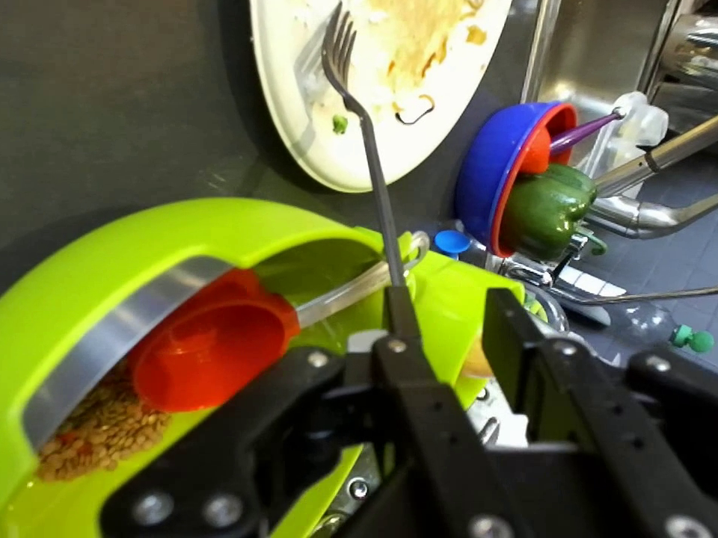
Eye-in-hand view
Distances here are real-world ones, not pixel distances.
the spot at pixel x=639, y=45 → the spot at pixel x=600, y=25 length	7.4 cm.
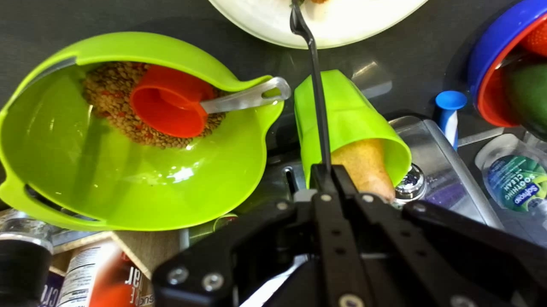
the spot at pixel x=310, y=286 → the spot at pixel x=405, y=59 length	28.9 cm.
